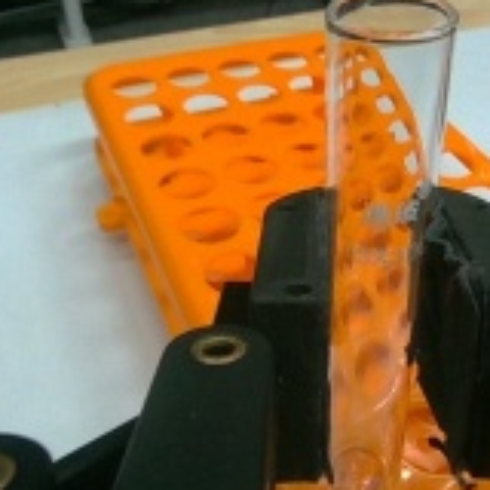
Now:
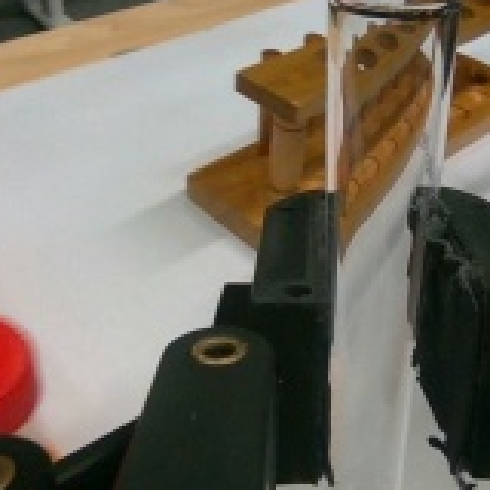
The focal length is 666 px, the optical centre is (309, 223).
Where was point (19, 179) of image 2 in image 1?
[483, 111]
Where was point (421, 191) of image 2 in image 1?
moved
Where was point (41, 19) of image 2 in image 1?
[334, 2]
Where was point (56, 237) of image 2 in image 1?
out of view
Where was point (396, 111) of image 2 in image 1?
moved
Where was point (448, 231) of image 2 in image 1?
on the gripper
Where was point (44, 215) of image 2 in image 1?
out of view
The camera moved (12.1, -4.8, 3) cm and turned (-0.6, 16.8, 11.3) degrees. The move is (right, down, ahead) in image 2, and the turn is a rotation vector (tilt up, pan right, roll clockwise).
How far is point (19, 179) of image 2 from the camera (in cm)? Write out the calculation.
Match in image 1: (483, 111)
Lens distortion: small
Corrected for the turn = (483, 111) rotated by (0.6, -16.8, -11.3) degrees = (260, 95)
Parallax in x = 260 - 19 = 241 px
Pixels from centre = 260 - 309 = -49 px
Depth = (focal length * move right - pixels from centre * move ahead) / parallax = (666 * 12.1 - (-49) * 3) / 241 = (8058.6 - (-147)) / 241 = 8205.6 / 241 = 34.0 cm
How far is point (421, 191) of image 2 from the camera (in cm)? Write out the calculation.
Match in image 1: it moved, so can't triangulate
Depth by eye ≈ 7.9 cm
